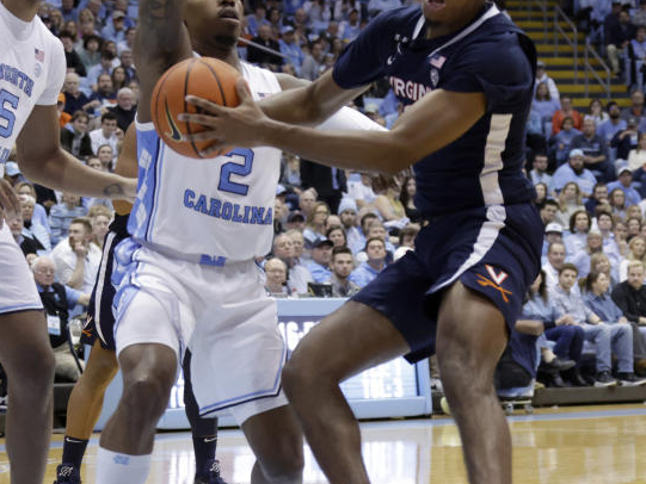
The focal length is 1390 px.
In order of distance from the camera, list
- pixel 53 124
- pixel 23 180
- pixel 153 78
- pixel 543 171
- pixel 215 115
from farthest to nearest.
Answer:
1. pixel 543 171
2. pixel 23 180
3. pixel 53 124
4. pixel 153 78
5. pixel 215 115

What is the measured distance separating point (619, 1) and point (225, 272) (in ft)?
65.7

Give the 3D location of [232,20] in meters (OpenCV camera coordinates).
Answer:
(-0.30, -0.74, 4.66)

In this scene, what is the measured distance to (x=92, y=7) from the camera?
684 inches

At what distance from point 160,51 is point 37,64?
0.88 meters

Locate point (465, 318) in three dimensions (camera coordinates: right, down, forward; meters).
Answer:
(0.39, 0.21, 3.83)

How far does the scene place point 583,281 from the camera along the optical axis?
13808mm

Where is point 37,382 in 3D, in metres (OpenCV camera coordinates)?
(-0.94, 0.46, 4.68)

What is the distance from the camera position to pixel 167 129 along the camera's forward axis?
147 inches

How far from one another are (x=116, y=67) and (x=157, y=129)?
12.2 m

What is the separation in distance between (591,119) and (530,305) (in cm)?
659

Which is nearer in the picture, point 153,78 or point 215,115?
point 215,115

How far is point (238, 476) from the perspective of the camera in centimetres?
781

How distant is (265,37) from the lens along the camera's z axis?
18990 millimetres

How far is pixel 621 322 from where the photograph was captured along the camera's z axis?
44.9 feet

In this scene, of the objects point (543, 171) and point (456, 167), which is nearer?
point (456, 167)

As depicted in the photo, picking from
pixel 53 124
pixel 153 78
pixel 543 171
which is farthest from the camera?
pixel 543 171

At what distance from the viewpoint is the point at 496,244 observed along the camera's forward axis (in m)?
3.98

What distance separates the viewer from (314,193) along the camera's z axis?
46.4 ft

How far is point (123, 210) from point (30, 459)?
176 centimetres

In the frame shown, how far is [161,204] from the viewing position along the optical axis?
4.40 meters

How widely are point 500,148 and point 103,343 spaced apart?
259cm

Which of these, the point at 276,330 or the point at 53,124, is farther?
the point at 53,124
